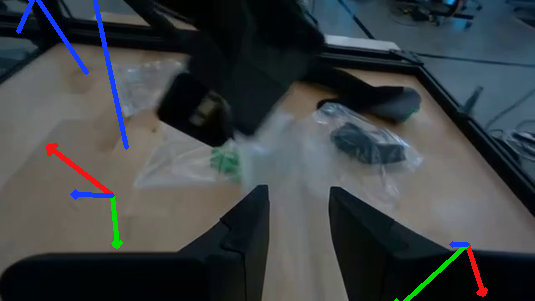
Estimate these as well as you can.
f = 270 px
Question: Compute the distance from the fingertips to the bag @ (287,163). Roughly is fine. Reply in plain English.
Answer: approx 23 centimetres

